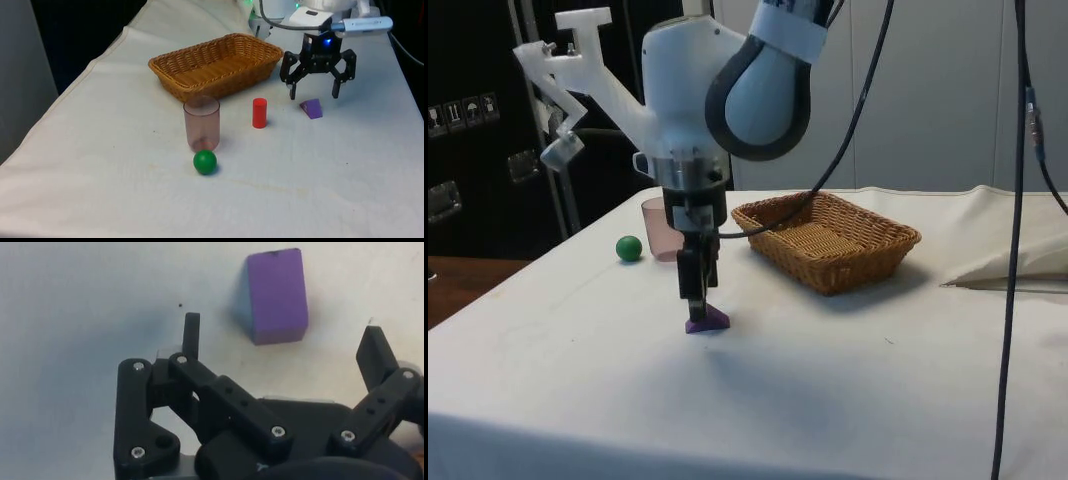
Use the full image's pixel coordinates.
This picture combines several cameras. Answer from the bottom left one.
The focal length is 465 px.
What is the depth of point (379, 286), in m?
0.27
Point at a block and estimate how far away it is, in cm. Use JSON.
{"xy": [277, 296], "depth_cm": 24.9}
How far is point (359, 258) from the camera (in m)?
0.26
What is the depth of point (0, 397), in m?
0.32
